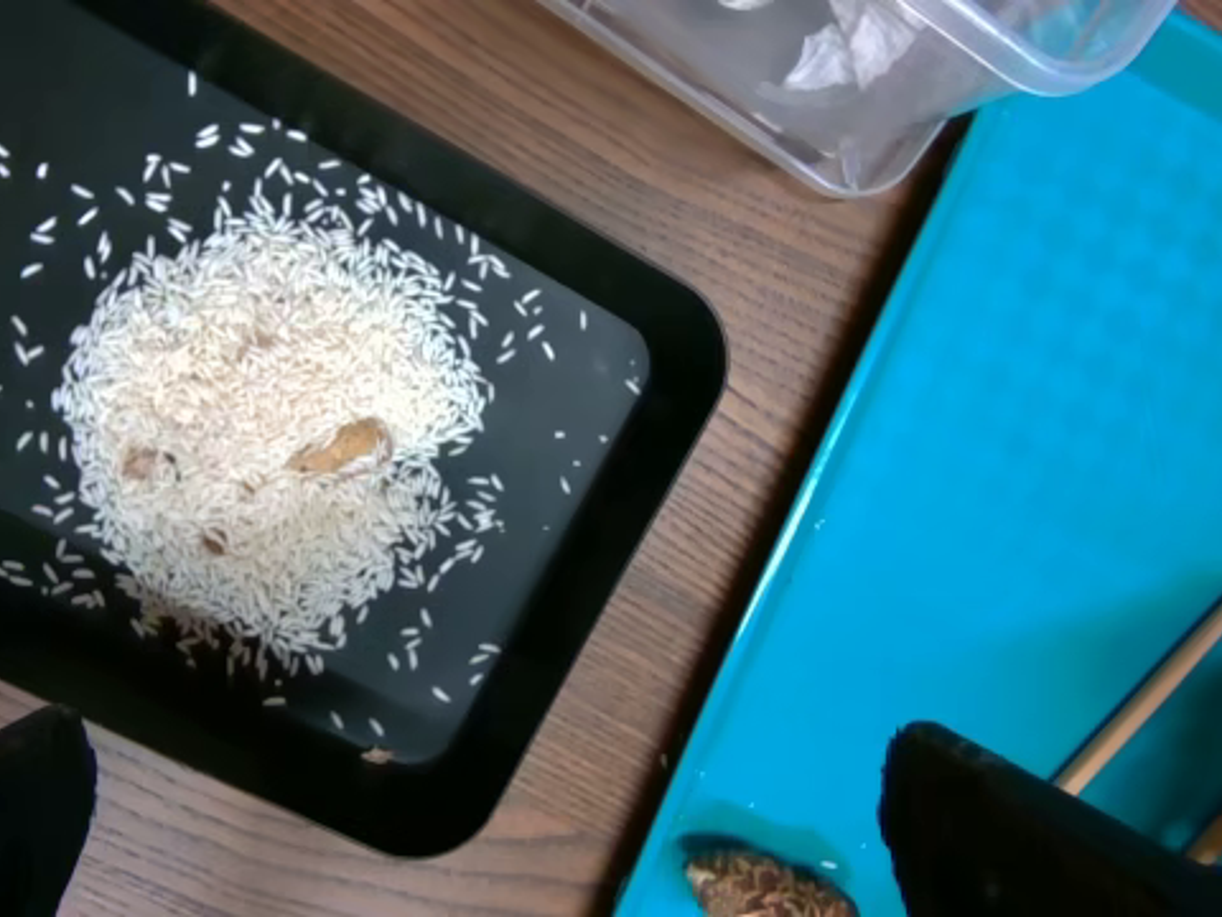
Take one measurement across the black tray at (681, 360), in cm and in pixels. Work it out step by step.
Real span ~ 19.1 cm
Opposite edges: (5, 679), (292, 51)
Span in the image = sqrt((292 - 5)**2 + (679 - 51)**2) = 690 px
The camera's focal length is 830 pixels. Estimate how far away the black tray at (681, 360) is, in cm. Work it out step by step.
Depth = focal length * real span / span in the image = 830 * 19.1 / 690 = 23.0 cm
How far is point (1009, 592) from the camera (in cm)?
29.3
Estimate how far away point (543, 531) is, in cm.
27.3
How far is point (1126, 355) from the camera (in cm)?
28.9
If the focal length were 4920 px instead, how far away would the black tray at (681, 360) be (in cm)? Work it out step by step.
Depth = focal length * real span / span in the image = 4920 * 19.1 / 690 = 136.2 cm
